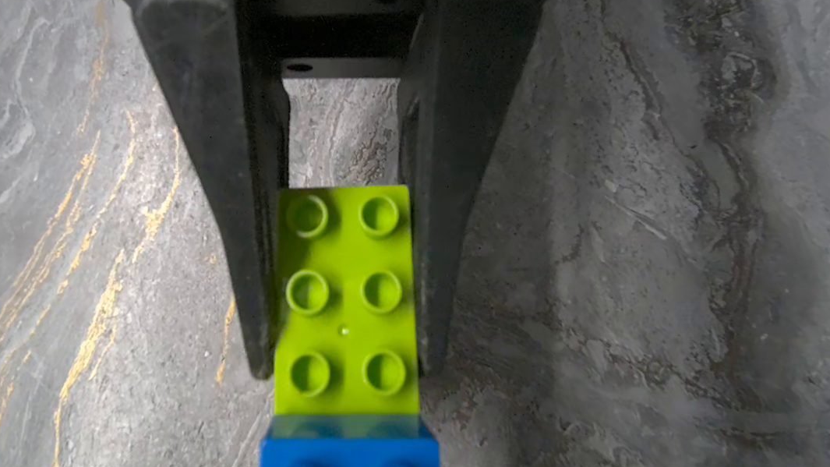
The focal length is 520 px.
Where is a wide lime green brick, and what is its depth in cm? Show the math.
Location: (347, 345)
Endpoints: (282, 300), (412, 299)
Size in the image = √((412 - 282)² + (300 - 299)²) = 130 px
Actual size ≈ 2.9 cm
Depth = focal length · actual size / size in the image = 520 · 2.9 / 130 = 11.6 cm
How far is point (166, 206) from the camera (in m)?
0.232
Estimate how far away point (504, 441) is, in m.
0.210
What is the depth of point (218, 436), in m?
0.209
